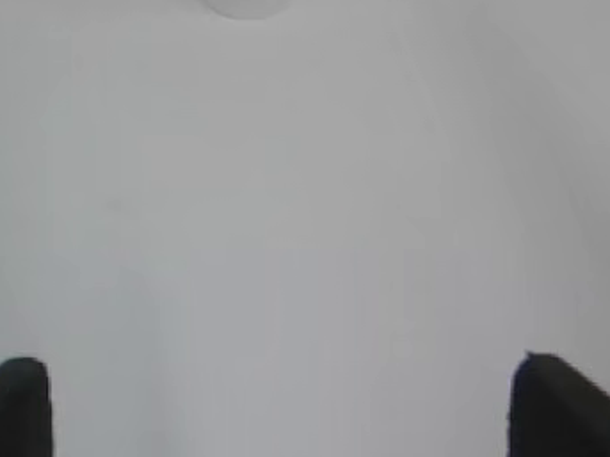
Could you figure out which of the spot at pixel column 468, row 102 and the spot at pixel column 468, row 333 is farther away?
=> The spot at pixel column 468, row 102 is the farther one.
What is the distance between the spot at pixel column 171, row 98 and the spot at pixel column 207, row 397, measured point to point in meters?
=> Around 0.183 meters.
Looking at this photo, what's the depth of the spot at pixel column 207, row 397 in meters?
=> 0.378 meters or so.
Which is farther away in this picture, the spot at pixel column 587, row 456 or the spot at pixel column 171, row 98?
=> The spot at pixel column 171, row 98, I'd say.
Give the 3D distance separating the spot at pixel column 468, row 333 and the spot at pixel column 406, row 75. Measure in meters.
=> approx 0.172 meters
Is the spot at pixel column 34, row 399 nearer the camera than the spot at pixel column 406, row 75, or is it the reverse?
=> Should be the spot at pixel column 34, row 399.
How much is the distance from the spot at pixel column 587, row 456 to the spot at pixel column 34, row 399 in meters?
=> Best guess: 0.064 meters.
